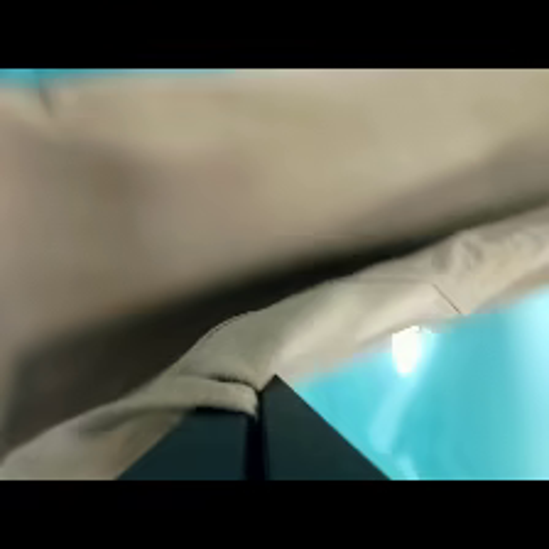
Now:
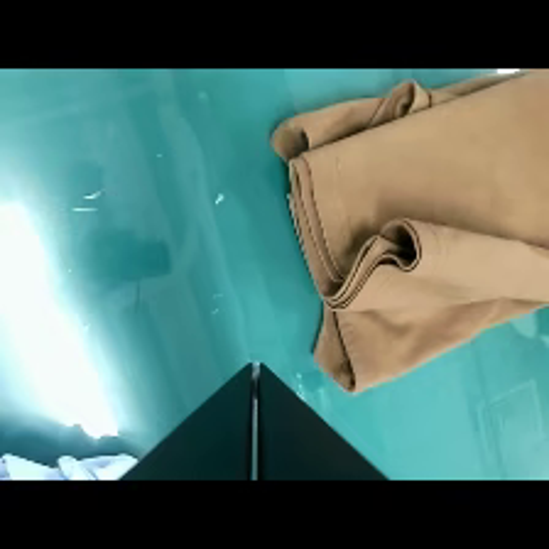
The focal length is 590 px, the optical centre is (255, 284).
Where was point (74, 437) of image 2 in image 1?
out of view
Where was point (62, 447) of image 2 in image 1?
out of view
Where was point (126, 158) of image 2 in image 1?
out of view
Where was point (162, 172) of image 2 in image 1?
out of view
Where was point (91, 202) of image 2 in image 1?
out of view
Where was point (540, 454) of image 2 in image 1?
out of view
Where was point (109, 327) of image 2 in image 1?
out of view
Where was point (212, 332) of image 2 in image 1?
out of view
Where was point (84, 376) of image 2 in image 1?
out of view
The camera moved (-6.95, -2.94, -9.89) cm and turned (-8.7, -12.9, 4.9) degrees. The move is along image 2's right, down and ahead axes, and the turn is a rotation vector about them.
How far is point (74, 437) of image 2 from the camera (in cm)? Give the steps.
In image 1: out of view, so can't triangulate
Depth: about 37.9 cm
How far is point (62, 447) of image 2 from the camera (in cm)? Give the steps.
In image 1: out of view, so can't triangulate
Depth: about 37.8 cm
